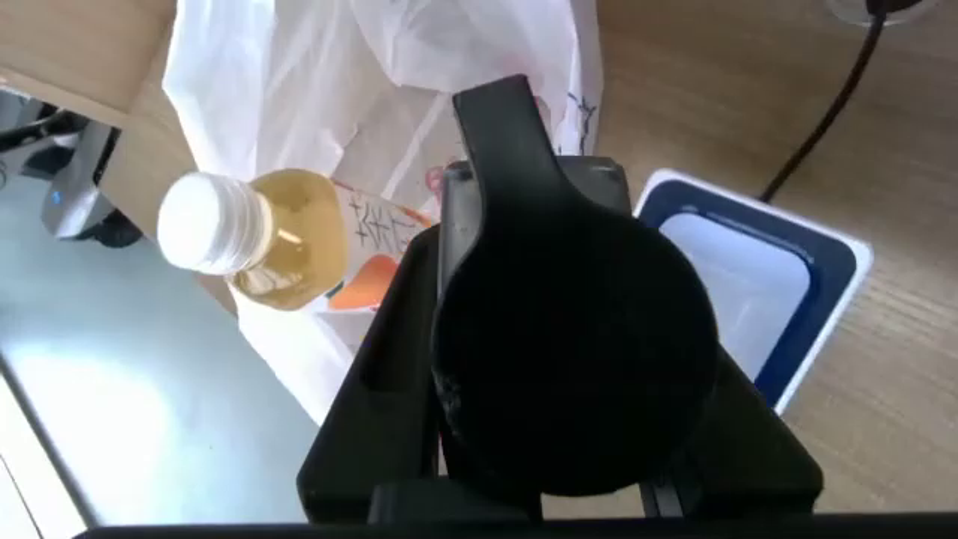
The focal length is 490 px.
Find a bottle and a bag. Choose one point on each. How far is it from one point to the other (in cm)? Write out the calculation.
Bottle: pixel (301, 238), depth ≈ 21.6 cm
Bag: pixel (310, 84), depth ≈ 34.0 cm
Gap in the image plane ≈ 12.0 cm
Depth gap = 34.0 − 21.6 = 12.4 cm
Straight-line distance = √(gap in the image plane² + depth gap²) = √(12.0² + 12.4²) = 17.3 cm
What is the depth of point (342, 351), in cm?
28.9
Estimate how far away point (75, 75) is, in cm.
50.5
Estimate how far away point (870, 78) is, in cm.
24.4
